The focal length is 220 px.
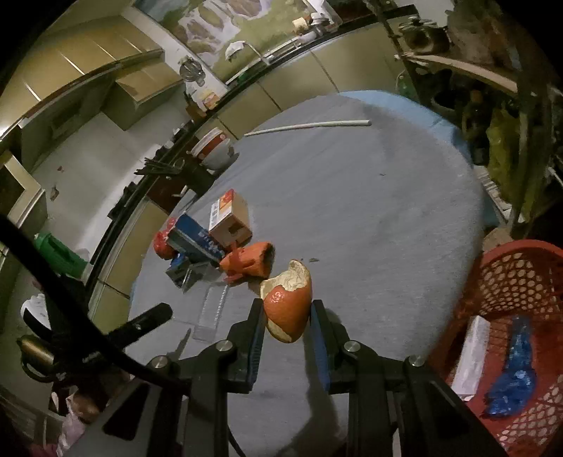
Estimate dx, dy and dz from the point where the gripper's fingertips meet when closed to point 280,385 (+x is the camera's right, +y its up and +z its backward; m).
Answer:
(-0.005, -0.080, -0.026)

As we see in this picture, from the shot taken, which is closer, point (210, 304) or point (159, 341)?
point (210, 304)

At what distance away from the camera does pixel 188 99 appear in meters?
1.543

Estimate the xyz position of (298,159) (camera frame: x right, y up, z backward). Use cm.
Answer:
(2.2, 15.0, -34.8)

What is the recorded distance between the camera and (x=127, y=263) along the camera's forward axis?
0.656 metres

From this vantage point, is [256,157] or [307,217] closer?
[307,217]

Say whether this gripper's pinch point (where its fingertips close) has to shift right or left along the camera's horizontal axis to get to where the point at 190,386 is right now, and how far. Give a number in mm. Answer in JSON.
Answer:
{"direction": "left", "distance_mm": 35}

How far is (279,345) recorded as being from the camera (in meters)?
0.180

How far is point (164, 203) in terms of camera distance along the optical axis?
0.856 metres

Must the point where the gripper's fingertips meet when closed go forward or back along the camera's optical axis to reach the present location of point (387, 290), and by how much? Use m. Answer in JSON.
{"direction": "forward", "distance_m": 0.020}

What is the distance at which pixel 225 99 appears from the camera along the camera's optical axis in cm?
124.4

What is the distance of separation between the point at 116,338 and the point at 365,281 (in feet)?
0.680

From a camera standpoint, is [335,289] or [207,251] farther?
[207,251]

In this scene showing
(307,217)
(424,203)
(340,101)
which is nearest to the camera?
(424,203)

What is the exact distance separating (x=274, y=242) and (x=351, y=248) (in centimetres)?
10.4

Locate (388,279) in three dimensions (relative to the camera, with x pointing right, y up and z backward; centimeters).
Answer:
(8.0, -2.5, -15.4)

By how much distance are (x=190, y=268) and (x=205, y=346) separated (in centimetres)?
13.2

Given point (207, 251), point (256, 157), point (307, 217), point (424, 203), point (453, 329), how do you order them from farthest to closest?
point (256, 157) → point (207, 251) → point (307, 217) → point (424, 203) → point (453, 329)

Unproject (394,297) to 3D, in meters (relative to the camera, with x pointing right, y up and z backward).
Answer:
(0.081, -0.038, -0.142)

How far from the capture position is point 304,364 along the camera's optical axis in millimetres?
156

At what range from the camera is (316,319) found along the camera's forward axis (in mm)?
102

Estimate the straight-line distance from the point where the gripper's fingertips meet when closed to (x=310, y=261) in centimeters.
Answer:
9.0

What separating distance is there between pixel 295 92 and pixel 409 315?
1.507 meters

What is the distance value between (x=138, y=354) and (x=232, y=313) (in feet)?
0.985

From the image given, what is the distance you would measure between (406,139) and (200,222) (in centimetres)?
43.5

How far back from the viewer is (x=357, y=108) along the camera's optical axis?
336 millimetres

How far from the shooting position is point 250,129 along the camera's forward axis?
1422 millimetres
